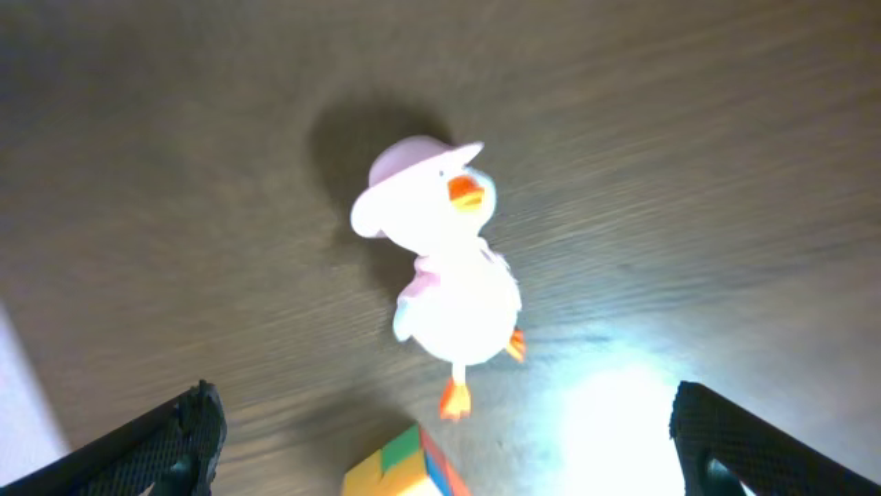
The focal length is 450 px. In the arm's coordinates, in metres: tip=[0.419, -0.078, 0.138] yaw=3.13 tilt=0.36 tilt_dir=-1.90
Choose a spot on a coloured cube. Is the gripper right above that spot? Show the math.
Coloured cube: pixel (408, 469)
Going straight down, the gripper lands at: (409, 308)
Offset right in the image ≈ 0.000 m
Offset up in the image ≈ -0.084 m
Image right, in the arm's axes = (cos(yaw), sin(yaw)) = (cos(3.13), sin(3.13)) = (-1.000, 0.012)
Image up, in the arm's axes = (-sin(yaw), cos(yaw)) = (-0.012, -1.000)
Move = offset right * image right + offset up * image up = 0.000 * (-1.000, 0.012) + (-0.084) * (-0.012, -1.000) = (0.001, 0.084) m
Goal = tip + move = (0.419, -0.078) + (0.001, 0.084) = (0.420, 0.006) m
Distance to move = sqrt(0.001^2 + 0.084^2) = 0.084 m
Lined up (within 0.02 m)? 0.084 >= 0.02, so no
